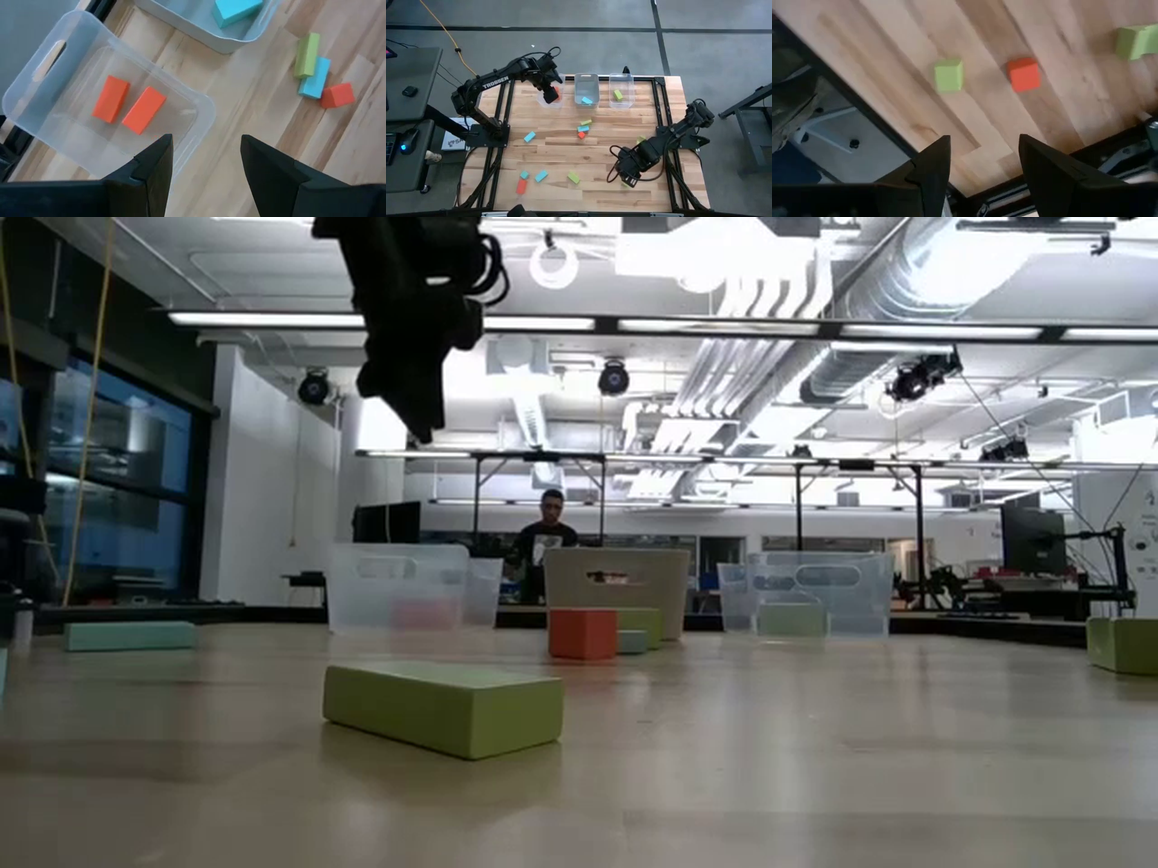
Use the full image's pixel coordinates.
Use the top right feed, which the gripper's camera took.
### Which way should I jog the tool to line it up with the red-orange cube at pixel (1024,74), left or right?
right

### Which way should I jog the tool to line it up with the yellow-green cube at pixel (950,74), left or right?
left

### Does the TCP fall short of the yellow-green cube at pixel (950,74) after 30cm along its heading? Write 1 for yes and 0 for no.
0

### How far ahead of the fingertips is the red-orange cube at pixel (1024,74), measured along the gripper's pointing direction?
12.1cm

